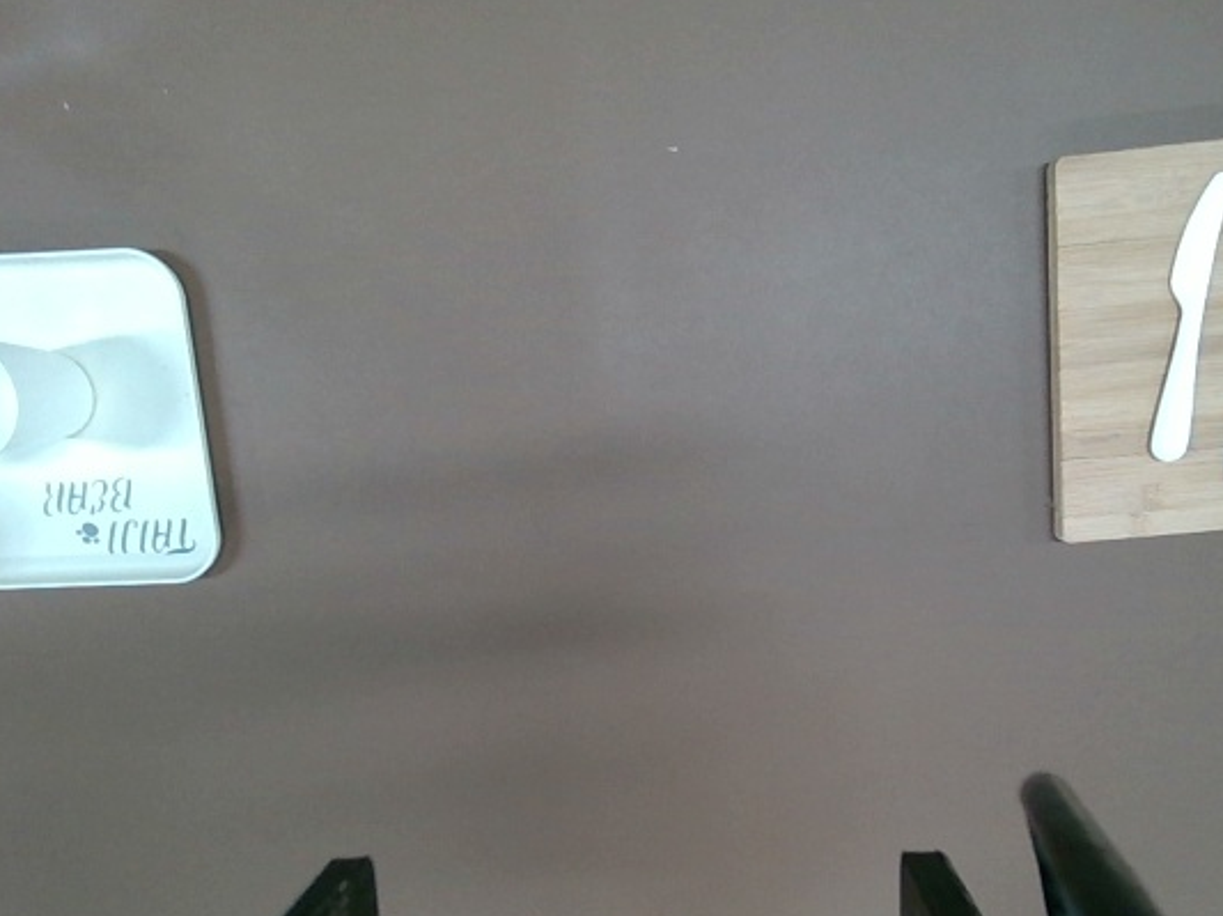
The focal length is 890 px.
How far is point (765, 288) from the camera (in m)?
0.56
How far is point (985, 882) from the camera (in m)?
0.64
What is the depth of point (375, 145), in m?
0.55
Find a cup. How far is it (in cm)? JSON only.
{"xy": [26, 400], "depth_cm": 52.1}
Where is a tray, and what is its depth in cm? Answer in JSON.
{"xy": [120, 531], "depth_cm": 60.6}
